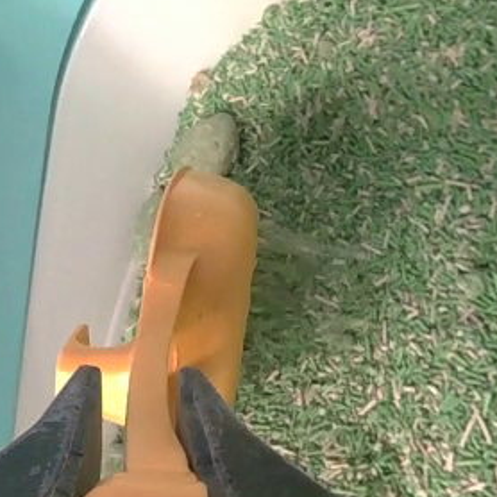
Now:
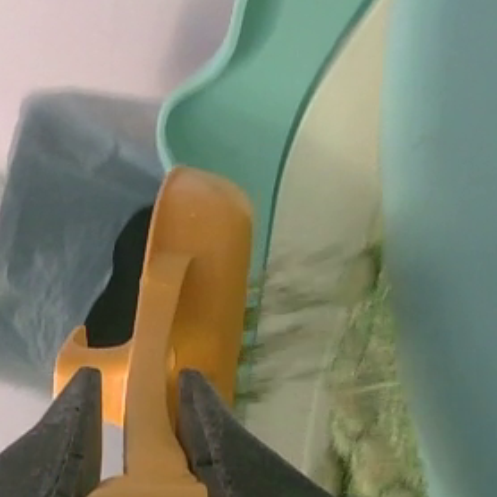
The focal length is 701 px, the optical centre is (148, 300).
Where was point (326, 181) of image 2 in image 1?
[115, 88]
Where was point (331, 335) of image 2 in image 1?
[119, 286]
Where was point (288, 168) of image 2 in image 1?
[70, 68]
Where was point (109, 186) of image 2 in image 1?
out of view
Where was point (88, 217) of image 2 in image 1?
out of view
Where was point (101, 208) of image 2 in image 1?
out of view
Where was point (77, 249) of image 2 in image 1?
out of view
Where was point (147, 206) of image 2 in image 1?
out of view
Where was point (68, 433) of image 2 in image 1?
on the gripper
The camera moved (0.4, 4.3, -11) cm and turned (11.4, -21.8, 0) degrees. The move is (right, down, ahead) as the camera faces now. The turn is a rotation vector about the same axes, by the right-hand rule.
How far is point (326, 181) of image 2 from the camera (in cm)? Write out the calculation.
In image 1: (115, 88)
Lens distortion: small
With the camera's turn undone = (115, 88) rotated by (-11.4, 21.8, 0) degrees = (387, 228)
Disparity in x = 387 - 326 = 61 px
Pixels from centre = 387 - 148 = 239 px
Depth = (focal length * move right - pixels from centre * move ahead) / disparity = (701 * 0.4 - 239 * (-11)) / 61 = (280.4 - (-2629)) / 61 = 2909.4 / 61 = 47.7 cm
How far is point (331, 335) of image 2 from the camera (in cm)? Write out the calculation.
In image 1: (119, 286)
Lens distortion: small
With the camera's turn undone = (119, 286) rotated by (-11.4, 21.8, 0) degrees = (398, 432)
Disparity in y = 432 - 335 = 97 px
Pixels from centre = 432 - 300 = 132 px
Depth = (focal length * move down - pixels from centre * move ahead) / disparity = (701 * 4.3 - 132 * (-11)) / 97 = (3014.3 - (-1452)) / 97 = 4466.3 / 97 = 46.0 cm
